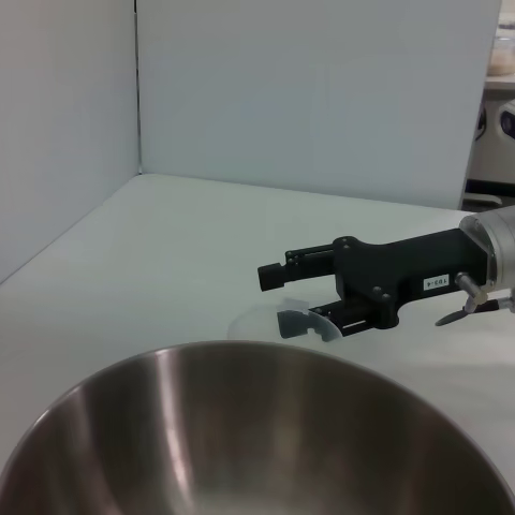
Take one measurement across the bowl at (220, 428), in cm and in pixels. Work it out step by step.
Actual span ≈ 20.9 cm
Edges: (30, 428), (458, 428)
Span in the image = 458 − 30 = 428 px
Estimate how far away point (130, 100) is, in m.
0.818
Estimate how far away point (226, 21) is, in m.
0.760
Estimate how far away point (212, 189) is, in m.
0.822
